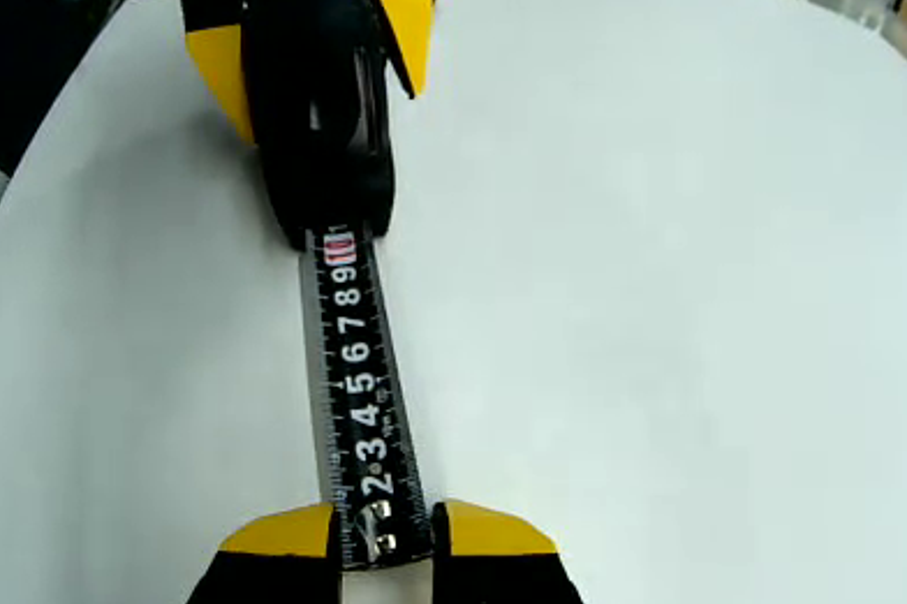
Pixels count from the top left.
The black tape measure measures 2.4 centimetres across.
The camera sees the black tape measure at a depth of 12.8 centimetres.
